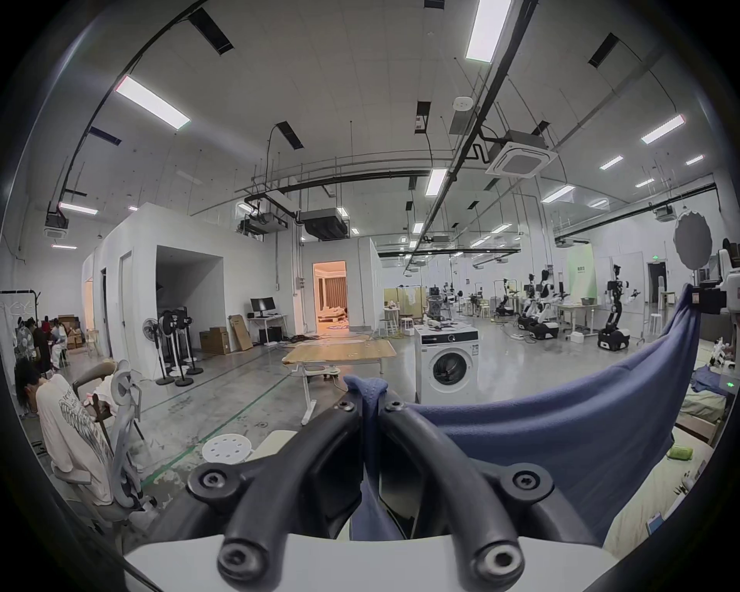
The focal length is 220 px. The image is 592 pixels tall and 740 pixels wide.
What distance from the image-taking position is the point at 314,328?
7129 millimetres

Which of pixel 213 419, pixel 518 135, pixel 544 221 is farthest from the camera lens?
pixel 544 221

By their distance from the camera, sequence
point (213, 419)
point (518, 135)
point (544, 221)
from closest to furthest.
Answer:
point (213, 419) → point (518, 135) → point (544, 221)

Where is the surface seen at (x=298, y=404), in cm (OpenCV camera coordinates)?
(-85.6, 127.2, 229.8)

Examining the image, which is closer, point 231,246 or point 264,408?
point 264,408

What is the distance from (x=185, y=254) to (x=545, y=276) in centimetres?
818.4

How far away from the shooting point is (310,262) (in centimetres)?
714.8

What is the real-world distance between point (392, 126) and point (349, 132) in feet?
3.57

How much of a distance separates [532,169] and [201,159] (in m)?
7.99

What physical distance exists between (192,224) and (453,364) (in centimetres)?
543.4

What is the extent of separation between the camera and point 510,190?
5461 millimetres

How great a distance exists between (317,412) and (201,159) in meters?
6.97

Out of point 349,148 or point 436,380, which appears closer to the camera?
point 436,380

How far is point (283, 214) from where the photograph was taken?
6147 mm

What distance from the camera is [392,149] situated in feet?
17.01

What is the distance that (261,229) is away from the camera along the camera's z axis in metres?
5.89

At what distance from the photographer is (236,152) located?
438.5 cm

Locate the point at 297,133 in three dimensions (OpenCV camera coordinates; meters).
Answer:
(-1.826, -4.077, 4.269)

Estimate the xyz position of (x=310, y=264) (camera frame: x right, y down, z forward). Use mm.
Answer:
(-2013, -1097, 7148)

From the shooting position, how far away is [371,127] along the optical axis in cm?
433.7

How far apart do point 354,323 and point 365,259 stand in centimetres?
209.3

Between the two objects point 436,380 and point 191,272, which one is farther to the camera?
point 191,272

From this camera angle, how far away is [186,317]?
118.34 inches
